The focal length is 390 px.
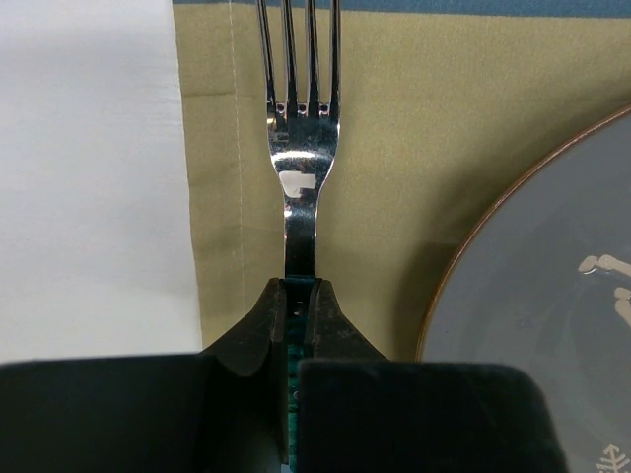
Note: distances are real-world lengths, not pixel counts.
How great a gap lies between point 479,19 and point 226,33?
8.3 centimetres

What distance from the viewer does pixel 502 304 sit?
14.4 cm

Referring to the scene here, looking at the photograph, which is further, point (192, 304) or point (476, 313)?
point (192, 304)

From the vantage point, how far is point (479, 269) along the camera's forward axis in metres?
0.138

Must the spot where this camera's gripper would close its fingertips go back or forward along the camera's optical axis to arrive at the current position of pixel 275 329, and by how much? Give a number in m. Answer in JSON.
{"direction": "back", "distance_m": 0.057}

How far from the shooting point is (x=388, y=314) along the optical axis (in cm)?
15.8

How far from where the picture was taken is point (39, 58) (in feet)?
0.468

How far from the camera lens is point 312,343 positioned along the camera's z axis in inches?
3.29

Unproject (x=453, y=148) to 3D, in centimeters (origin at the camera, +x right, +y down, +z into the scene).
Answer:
(4.7, -3.3, 13.4)

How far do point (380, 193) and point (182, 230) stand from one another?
0.267 ft

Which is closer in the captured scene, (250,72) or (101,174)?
(250,72)

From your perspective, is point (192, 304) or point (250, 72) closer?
point (250, 72)

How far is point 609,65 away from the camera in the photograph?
0.392ft

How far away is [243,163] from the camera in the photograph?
5.73 inches

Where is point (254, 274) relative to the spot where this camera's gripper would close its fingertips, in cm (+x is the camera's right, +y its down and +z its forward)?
(-2.1, -0.3, 1.1)

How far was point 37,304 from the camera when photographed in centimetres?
18.3

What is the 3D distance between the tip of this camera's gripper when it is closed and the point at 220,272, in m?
0.038

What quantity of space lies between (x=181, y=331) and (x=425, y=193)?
4.84 inches

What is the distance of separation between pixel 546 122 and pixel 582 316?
74 millimetres

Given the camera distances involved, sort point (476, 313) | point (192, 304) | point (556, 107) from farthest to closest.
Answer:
1. point (192, 304)
2. point (476, 313)
3. point (556, 107)

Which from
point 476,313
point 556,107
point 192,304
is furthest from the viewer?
point 192,304

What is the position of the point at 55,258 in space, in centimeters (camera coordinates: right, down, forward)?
(-11.9, 0.7, 17.2)

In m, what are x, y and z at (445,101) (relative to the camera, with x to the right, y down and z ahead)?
(0.043, -0.048, 0.130)

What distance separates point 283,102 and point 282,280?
0.060 meters

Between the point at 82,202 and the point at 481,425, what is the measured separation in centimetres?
17.5

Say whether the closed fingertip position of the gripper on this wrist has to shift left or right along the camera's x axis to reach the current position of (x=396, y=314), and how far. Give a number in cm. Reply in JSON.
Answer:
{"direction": "right", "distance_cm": 3.8}

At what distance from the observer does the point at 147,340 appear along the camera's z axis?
0.181m
